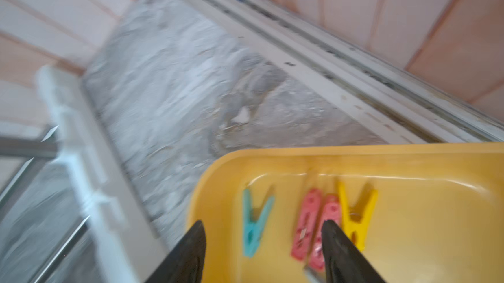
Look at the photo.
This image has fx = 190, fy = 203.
How far is the yellow tub at <461, 234> from the end effector fingertips?
Approximately 157 mm.
What's the left-right separation from the fingertips to the red clothespin at <312, 199>?
41 mm right.
I need the approach-axis distance from the fingertips to the red clothespin at <312, 199>.
Approximately 64 mm.
How far apart are the fingertips and the teal clip at <252, 226>?
Approximately 104 mm.
